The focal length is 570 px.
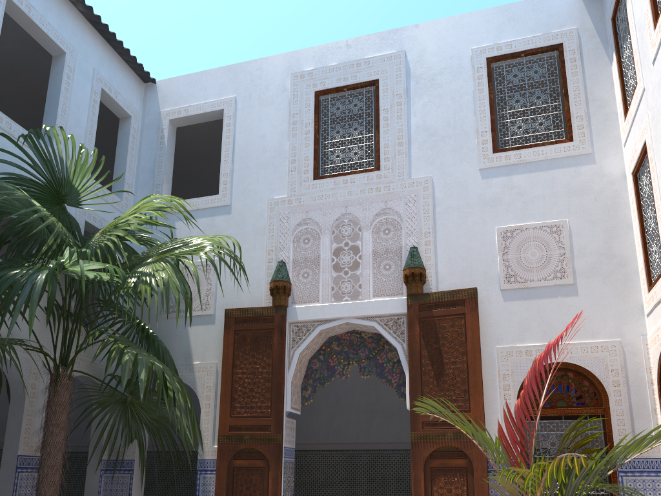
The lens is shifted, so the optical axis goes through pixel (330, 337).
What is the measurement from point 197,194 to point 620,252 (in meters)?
6.28

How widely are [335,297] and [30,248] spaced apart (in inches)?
95.6

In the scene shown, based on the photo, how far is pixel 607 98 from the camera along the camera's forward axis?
185 inches

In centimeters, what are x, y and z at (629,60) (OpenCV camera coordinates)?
(241, -223, 455)

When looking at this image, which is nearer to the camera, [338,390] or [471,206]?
[471,206]

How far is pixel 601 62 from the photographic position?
479 centimetres

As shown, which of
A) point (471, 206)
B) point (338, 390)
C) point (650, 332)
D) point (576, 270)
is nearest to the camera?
point (650, 332)

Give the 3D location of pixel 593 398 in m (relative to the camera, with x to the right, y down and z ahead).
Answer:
(1.96, 0.46, 4.21)

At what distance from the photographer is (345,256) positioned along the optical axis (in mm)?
5051

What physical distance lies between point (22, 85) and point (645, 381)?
6891 millimetres

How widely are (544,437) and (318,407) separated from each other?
9.49 feet

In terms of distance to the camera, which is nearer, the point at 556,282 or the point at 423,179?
the point at 556,282

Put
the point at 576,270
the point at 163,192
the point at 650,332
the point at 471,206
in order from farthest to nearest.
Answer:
1. the point at 163,192
2. the point at 471,206
3. the point at 576,270
4. the point at 650,332

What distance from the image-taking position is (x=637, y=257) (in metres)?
4.34

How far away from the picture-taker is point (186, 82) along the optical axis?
20.0ft

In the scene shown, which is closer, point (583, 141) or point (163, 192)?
point (583, 141)

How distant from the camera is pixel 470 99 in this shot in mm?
5064

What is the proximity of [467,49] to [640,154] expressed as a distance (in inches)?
78.2

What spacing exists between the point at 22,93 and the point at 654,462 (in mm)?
7275

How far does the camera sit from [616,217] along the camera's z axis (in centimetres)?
445

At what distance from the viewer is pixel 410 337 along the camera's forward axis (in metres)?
4.62

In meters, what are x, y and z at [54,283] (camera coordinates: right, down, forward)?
(-1.86, -0.37, 3.82)

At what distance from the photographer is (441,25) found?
5.33m
